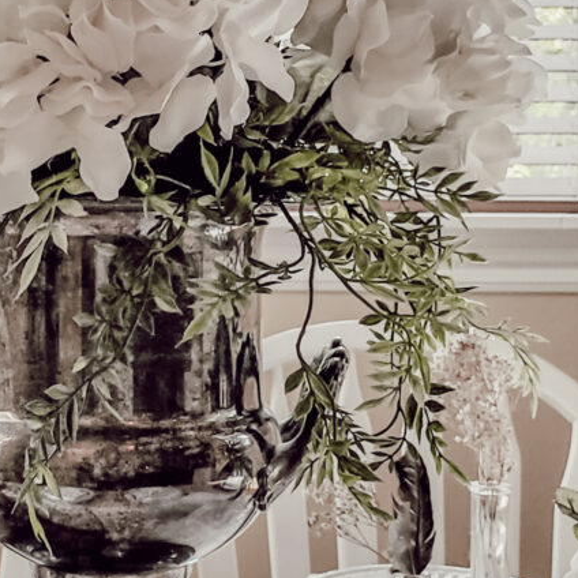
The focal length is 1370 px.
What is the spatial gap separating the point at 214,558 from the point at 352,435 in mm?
841

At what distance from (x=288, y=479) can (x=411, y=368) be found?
104 mm

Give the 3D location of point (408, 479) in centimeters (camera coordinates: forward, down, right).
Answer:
(79, 11, 7)

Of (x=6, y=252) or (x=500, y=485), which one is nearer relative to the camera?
(x=6, y=252)

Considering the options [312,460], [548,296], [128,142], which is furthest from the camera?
[548,296]

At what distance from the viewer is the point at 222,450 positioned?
0.72 m

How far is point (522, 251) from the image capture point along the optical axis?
1970 mm

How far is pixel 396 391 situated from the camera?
29.7 inches

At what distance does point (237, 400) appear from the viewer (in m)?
0.75

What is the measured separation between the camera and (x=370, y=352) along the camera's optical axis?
76cm

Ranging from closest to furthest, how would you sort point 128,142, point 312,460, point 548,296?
point 128,142
point 312,460
point 548,296

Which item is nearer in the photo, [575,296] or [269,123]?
[269,123]

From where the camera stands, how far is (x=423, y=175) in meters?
0.72

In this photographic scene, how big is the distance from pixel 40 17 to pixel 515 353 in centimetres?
37

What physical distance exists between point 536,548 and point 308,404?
52.5 inches

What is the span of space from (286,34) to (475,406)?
0.32 m

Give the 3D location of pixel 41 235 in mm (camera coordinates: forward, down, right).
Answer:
(623, -25, -114)

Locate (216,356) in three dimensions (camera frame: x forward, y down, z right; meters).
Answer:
(0.73, 0.04, -0.04)

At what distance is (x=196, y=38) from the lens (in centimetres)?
60

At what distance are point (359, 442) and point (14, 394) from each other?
19cm

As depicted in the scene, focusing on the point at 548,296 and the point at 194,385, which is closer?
the point at 194,385

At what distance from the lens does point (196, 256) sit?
706mm

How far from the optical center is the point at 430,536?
807 millimetres
